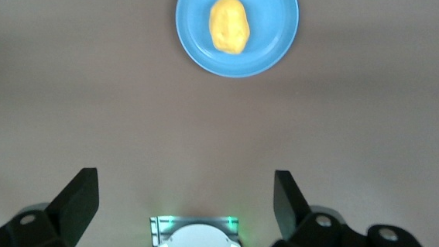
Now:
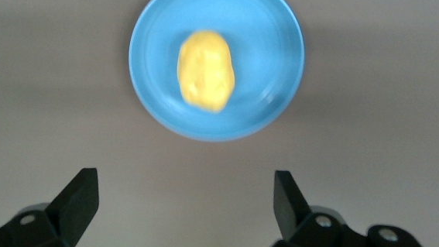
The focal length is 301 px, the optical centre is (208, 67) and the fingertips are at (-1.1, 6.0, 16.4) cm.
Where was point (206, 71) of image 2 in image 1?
[229, 23]
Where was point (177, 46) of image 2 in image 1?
[208, 10]
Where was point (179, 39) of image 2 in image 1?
[209, 5]
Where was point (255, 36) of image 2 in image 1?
[264, 2]
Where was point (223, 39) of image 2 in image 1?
[240, 3]
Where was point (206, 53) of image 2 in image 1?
[228, 10]
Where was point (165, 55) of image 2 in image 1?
[200, 17]
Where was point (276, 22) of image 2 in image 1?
out of view
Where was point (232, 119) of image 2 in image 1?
[249, 61]
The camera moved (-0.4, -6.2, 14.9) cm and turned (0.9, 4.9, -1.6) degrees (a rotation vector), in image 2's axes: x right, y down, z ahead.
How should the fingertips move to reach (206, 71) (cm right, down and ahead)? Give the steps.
In image 1: (229, 23)
Lens distortion: small
With the camera's turn undone = (229, 23) rotated by (-0.9, -4.9, 1.6) degrees = (204, 28)
Parallax in y = 28 - 71 = -43 px
Pixels from centre = 28 - 67 = -39 px
Depth = (focal length × move down - pixels from centre × move ahead) / parallax = (301 × (-6.2) - (-39) × 14.9) / (-43) = (-1866.2 - (-581.1)) / (-43) = -1285.1 / (-43) = 29.9 cm
Right of the camera = (x - centre x) × depth / focal length = (206 - 208) × 29.9 / 301 = -0.2 cm
Down from the camera = (y - centre y) × depth / focal length = (71 - 67) × 29.9 / 301 = 0.4 cm
From the fingertips = (right, down, depth) - fingertips = (-0.2, 0.4, 29.9) - (-1.1, 6.0, 16.4) = (0.9, -5.6, 13.5) cm
Would closing now pinch that exact spot? no
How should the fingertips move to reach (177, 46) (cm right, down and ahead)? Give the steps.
In image 1: (208, 10)
Lens distortion: small
With the camera's turn undone = (208, 10) rotated by (-0.9, -4.9, 1.6) degrees = (184, 14)
Parallax in y = 14 - 46 = -32 px
Pixels from centre = 14 - 67 = -53 px
Depth = (focal length × move down - pixels from centre × move ahead) / parallax = (301 × (-6.2) - (-53) × 14.9) / (-32) = (-1866.2 - (-789.7)) / (-32) = -1076.5 / (-32) = 33.6 cm
Right of the camera = (x - centre x) × depth / focal length = (177 - 208) × 33.6 / 301 = -3.5 cm
Down from the camera = (y - centre y) × depth / focal length = (46 - 67) × 33.6 / 301 = -2.3 cm
From the fingertips = (right, down, depth) - fingertips = (-3.5, -2.3, 33.6) - (-1.1, 6.0, 16.4) = (-2.4, -8.3, 17.2) cm
Would closing now pinch that exact spot? no
